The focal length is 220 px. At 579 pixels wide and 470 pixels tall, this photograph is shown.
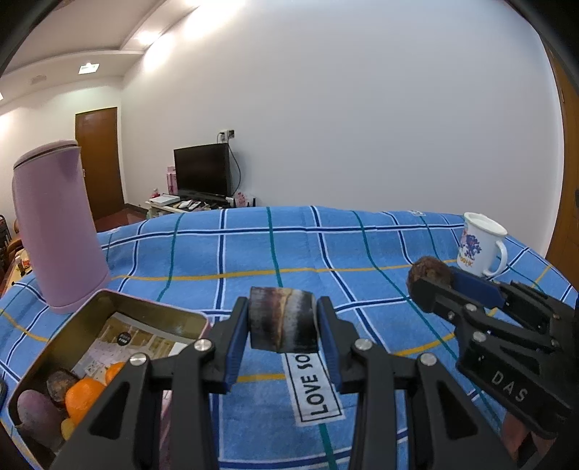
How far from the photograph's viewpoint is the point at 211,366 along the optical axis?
0.069 meters

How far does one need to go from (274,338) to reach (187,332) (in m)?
0.123

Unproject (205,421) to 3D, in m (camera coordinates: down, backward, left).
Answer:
(0.049, -0.045, 0.022)

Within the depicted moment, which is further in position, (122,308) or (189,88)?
(189,88)

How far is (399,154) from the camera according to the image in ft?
3.498

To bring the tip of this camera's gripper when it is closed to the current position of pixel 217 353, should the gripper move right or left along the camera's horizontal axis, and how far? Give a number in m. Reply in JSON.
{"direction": "left", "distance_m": 0.025}

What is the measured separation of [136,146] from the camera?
2.579 m

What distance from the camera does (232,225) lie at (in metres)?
0.346

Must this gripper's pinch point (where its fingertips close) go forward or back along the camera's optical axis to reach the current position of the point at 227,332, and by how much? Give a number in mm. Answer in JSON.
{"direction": "back", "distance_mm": 44}

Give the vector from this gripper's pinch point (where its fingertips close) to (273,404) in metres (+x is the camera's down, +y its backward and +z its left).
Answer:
(0.086, -0.008, 0.007)

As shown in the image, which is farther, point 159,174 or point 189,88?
point 159,174

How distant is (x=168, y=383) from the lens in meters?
0.063

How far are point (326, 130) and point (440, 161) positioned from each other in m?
0.724

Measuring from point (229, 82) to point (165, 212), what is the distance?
1.329 m

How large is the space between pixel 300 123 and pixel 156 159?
2071 mm

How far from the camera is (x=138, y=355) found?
0.064 metres

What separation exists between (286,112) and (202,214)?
4.322 ft

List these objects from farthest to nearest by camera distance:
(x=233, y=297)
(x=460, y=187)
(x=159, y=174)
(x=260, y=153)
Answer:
(x=159, y=174), (x=260, y=153), (x=460, y=187), (x=233, y=297)

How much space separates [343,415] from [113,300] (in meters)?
0.250

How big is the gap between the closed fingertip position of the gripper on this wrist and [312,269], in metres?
0.187

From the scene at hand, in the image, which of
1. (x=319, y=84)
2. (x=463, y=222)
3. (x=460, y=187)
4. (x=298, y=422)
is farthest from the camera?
(x=319, y=84)

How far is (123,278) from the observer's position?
273mm

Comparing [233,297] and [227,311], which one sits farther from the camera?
[233,297]

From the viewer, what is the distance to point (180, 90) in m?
1.750

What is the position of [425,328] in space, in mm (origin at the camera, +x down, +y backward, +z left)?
(92, -202, -161)

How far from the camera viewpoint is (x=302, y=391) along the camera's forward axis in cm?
14.9

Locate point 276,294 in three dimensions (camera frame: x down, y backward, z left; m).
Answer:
(0.024, -0.112, 0.004)
